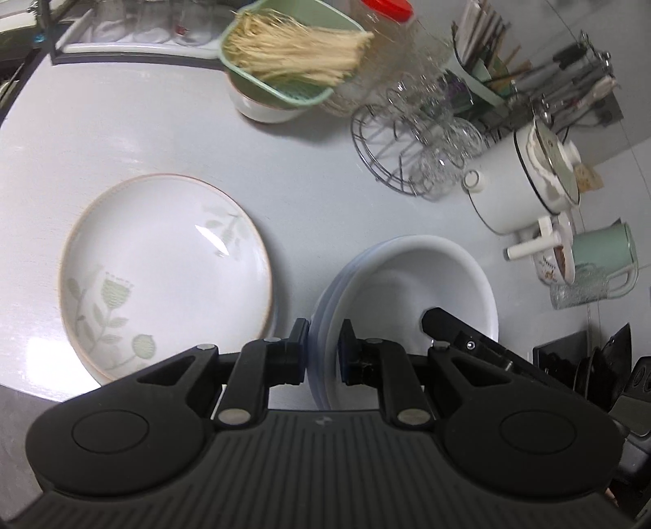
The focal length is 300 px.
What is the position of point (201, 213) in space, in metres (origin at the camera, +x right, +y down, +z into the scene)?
(-0.115, -0.039, 0.267)

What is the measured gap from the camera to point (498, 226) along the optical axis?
50.5cm

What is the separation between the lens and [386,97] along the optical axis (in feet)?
1.29

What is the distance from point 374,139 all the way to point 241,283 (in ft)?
0.99

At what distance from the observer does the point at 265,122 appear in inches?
13.18

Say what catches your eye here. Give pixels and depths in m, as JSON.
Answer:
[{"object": "floral plate", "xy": [162, 276], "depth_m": 0.258}]

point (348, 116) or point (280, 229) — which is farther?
point (348, 116)

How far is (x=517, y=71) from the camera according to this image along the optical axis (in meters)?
0.35

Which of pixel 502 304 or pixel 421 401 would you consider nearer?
pixel 421 401

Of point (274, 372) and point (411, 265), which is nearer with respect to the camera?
point (274, 372)

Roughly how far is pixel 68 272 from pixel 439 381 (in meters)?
0.28

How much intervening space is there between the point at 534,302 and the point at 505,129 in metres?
0.42

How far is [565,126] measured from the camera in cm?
60.1

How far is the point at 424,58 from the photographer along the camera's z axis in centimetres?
36.6

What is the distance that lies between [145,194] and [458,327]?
0.27 meters

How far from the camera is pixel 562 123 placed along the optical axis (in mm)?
595

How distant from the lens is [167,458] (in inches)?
1.68

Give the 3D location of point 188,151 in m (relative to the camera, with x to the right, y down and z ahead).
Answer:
(-0.154, -0.118, 0.307)
